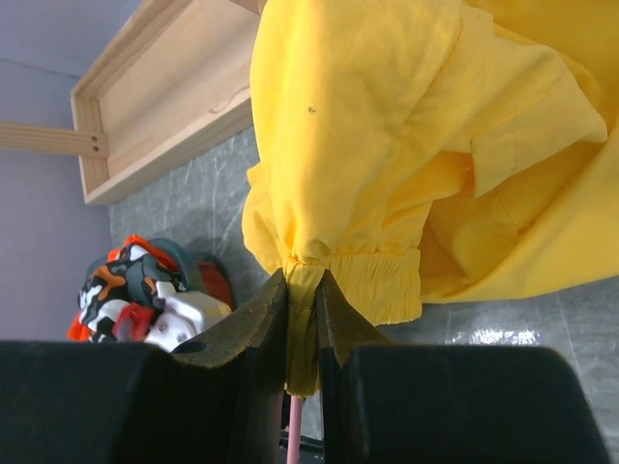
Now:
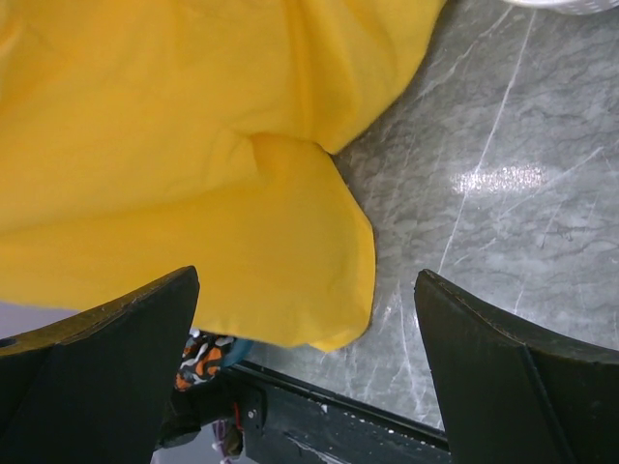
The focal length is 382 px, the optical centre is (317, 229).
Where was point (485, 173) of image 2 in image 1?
hidden
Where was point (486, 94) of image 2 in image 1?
hidden
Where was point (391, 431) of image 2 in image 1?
out of view
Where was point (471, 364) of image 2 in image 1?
on the gripper
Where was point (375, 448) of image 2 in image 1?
out of view
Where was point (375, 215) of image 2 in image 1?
hidden
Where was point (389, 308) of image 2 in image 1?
hidden
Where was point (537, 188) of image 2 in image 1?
hidden
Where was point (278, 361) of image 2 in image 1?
hidden
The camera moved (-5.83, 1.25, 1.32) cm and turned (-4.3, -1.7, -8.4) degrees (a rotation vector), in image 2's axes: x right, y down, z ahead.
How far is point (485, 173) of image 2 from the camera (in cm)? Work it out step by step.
Match in image 1: hidden, so can't triangulate
Estimated depth ≈ 34.7 cm
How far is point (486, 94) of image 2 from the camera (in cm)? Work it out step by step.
Match in image 1: hidden, so can't triangulate
Estimated depth ≈ 34.6 cm
